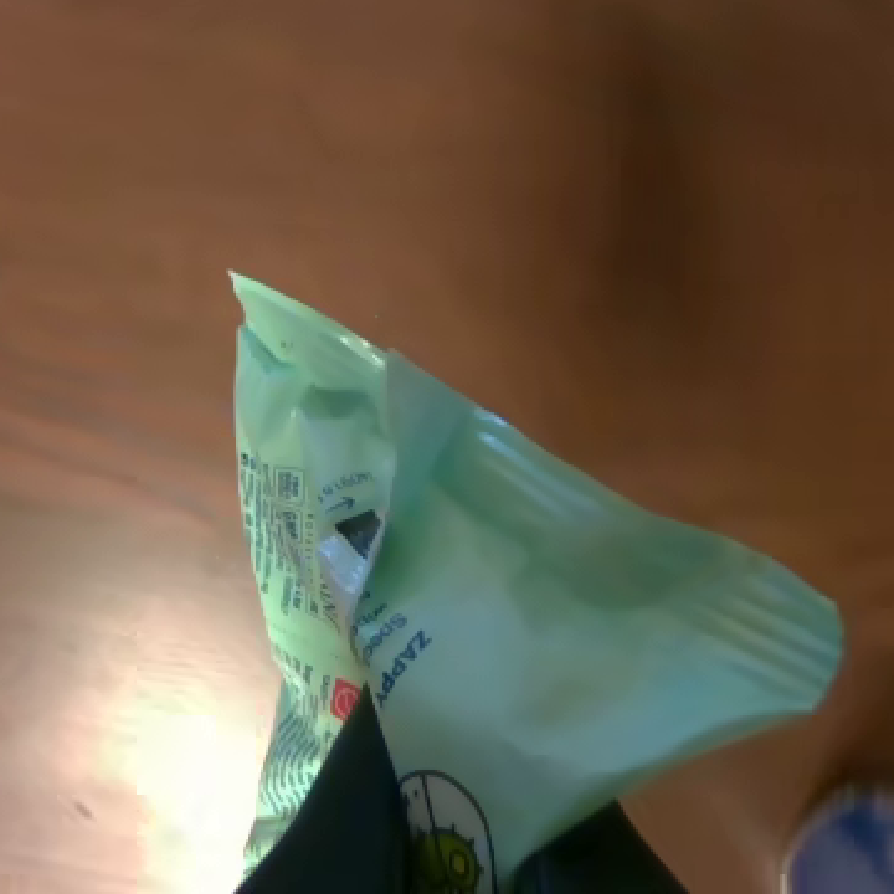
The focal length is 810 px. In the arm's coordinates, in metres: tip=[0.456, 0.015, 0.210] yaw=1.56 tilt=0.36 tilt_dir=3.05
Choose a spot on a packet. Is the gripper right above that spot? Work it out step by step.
Packet: at (515, 584)
Going straight down, the gripper lands at: (445, 739)
Offset right in the image ≈ 0.006 m
Offset up in the image ≈ 0.022 m
Image right, in the arm's axes = (cos(yaw), sin(yaw)) = (cos(1.56), sin(1.56)) = (0.011, 1.000)
Image up, in the arm's axes = (-sin(yaw), cos(yaw)) = (-1.000, 0.011)
Move = offset right × image right + offset up × image up = 0.006 × (0.011, 1.000) + 0.022 × (-1.000, 0.011) = (-0.022, 0.006) m
New position = tip + move = (0.456, 0.015) + (-0.022, 0.006) = (0.434, 0.021) m
Length of the move = √((-0.022)² + 0.006²) = 0.023 m
Lined up (within 0.02 m)? 0.023 ≥ 0.02, so no
